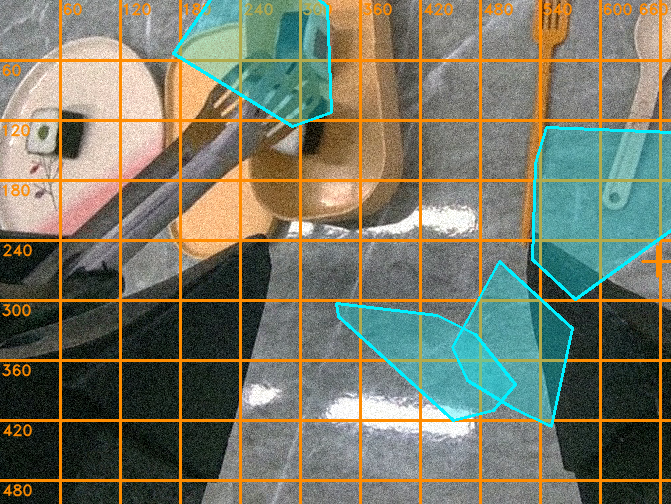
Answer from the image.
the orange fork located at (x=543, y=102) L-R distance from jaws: Right 8.8 centimetres
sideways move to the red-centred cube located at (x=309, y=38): Left 6.7 centimetres
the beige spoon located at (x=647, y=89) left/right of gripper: Right
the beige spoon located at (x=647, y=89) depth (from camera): 30.9 centimetres
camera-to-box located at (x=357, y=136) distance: 37.5 centimetres
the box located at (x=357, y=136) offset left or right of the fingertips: Left 3.6 centimetres
